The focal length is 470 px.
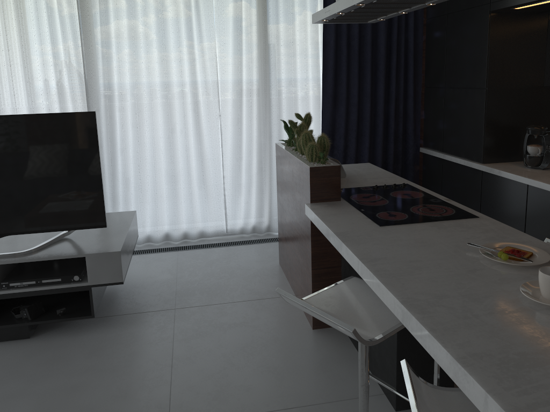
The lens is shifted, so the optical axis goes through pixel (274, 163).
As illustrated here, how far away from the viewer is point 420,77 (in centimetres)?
443

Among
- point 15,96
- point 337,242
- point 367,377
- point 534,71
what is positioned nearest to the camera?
point 367,377

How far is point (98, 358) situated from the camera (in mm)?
2541

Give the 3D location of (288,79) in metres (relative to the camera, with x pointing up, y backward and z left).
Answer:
(0.75, -4.25, -0.12)

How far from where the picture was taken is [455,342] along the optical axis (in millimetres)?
1227

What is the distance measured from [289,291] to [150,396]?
1262mm

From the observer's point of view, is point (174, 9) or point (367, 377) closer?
point (367, 377)

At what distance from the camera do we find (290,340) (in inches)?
104

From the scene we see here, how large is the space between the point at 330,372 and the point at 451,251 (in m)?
0.95

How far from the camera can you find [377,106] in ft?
14.4

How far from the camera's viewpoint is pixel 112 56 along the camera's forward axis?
398 centimetres

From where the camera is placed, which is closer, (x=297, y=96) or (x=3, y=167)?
(x=3, y=167)

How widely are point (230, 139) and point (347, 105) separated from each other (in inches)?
44.0

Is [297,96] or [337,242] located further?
[297,96]

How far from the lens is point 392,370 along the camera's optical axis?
2.07 metres

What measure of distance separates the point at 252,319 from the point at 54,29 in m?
2.79

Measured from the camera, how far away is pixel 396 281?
5.23ft

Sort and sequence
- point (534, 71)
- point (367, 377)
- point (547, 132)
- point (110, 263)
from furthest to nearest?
1. point (534, 71)
2. point (547, 132)
3. point (110, 263)
4. point (367, 377)

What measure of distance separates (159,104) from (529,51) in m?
2.97

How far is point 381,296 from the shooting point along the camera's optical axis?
159cm

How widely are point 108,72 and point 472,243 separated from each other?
3.16 m

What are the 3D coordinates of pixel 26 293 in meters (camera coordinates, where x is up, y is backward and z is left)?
(-0.73, -2.65, 1.39)

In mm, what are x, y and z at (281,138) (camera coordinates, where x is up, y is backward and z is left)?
(235, -4345, -61)
